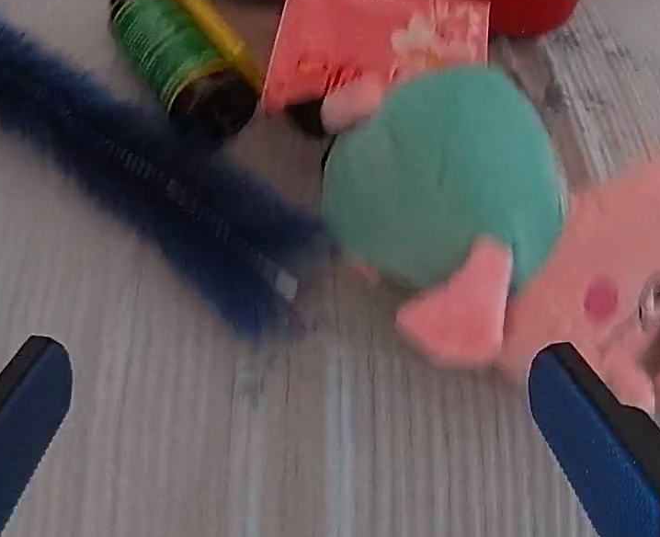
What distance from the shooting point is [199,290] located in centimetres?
27.4

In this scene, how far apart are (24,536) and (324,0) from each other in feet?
1.02

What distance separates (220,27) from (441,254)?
0.587ft

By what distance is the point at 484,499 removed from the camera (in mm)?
244

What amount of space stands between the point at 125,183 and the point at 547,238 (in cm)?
20.8

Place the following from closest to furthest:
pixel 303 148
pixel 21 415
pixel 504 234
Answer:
pixel 21 415 → pixel 504 234 → pixel 303 148

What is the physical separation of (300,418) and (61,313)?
0.13 metres

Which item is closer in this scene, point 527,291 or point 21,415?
point 21,415

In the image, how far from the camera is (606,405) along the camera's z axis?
0.296 feet

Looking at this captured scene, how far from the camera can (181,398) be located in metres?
0.25

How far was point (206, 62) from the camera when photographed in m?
0.28

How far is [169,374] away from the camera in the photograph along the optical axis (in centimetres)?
25.6

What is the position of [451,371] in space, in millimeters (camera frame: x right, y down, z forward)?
(59, 51, 269)

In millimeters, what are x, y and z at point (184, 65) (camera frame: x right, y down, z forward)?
(-78, -107, 281)

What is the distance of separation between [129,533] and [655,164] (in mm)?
288

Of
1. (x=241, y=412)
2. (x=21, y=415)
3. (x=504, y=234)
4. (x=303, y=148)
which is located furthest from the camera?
(x=303, y=148)

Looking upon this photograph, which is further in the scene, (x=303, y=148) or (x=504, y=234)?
(x=303, y=148)

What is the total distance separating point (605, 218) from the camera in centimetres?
21.9

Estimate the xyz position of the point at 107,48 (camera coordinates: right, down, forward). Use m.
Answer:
(-0.149, -0.143, 0.334)

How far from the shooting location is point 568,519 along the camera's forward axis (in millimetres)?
241

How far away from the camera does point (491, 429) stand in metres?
0.26

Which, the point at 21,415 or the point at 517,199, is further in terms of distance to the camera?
the point at 517,199

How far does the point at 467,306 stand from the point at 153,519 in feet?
0.54
